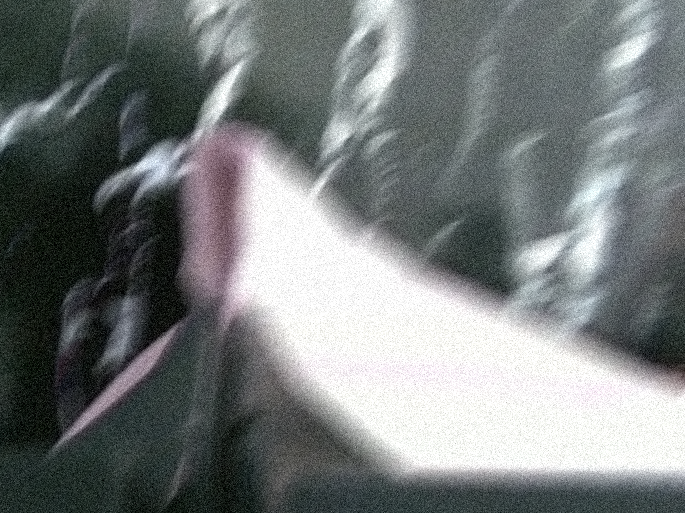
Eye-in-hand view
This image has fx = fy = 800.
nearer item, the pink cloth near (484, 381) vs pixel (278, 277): Pixel (278, 277)
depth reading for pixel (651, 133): 331 millimetres
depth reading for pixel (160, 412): 90 millimetres
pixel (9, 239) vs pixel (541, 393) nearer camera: Pixel (9, 239)
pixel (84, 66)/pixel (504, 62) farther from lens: Pixel (504, 62)
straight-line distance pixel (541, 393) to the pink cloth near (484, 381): 25 millimetres
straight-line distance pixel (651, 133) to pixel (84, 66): 245 millimetres
